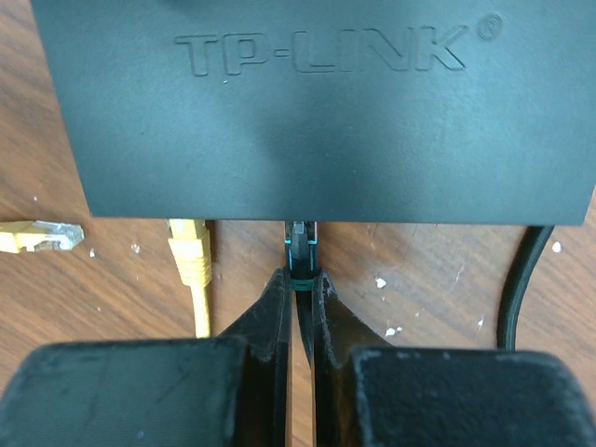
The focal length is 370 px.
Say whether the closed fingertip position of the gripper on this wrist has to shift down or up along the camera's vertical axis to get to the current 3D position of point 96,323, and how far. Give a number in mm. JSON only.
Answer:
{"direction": "down", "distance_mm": 29}

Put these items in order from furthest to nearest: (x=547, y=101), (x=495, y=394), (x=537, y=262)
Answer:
(x=537, y=262), (x=547, y=101), (x=495, y=394)

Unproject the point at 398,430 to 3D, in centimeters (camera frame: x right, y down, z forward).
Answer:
(0.7, 1.6, 2.9)

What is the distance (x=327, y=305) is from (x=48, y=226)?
133 millimetres

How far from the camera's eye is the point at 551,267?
142 millimetres

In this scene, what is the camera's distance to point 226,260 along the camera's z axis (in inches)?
6.15

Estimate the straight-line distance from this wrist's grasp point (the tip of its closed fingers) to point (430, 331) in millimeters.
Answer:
63

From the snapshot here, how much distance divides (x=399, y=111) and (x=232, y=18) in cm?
5.0

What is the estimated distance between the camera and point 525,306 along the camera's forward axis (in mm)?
150

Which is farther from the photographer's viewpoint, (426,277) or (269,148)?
(426,277)

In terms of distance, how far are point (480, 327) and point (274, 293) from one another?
99 mm

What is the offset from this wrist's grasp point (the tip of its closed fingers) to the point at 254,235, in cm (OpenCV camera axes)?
(-1.9, -1.6, 0.1)

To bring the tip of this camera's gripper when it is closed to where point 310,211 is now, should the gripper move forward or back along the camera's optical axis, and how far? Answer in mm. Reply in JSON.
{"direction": "back", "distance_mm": 34}

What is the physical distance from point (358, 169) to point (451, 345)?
100 mm

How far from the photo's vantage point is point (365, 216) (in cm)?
11.5

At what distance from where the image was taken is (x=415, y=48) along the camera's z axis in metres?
0.09

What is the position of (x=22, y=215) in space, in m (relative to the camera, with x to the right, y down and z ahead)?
(-0.124, -0.006, 0.159)

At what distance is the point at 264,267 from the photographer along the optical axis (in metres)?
0.16

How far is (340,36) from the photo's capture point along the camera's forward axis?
0.309 feet

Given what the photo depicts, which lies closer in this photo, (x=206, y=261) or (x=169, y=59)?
(x=169, y=59)

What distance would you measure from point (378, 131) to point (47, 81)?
0.12 meters

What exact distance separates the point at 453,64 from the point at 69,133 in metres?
0.11

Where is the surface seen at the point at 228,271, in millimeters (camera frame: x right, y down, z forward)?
(-33, 18, 158)

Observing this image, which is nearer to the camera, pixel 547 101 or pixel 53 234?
pixel 547 101

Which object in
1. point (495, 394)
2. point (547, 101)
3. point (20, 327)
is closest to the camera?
point (495, 394)

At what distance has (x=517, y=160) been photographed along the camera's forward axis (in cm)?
10.3

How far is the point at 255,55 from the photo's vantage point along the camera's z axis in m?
0.10
